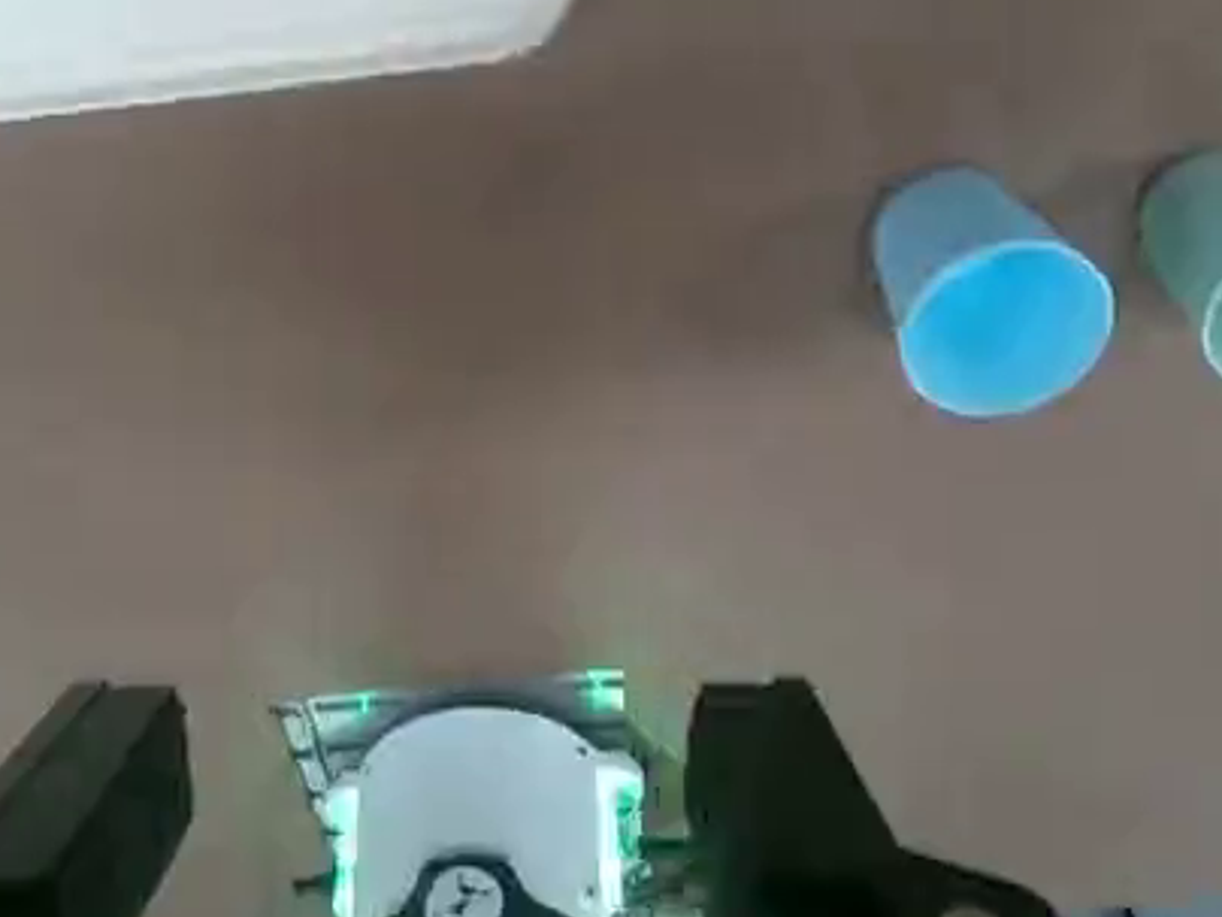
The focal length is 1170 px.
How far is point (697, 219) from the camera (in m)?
0.491
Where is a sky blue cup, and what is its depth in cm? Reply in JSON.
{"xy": [1002, 310], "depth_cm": 44.4}
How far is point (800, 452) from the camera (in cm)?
56.2
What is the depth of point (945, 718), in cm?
67.4
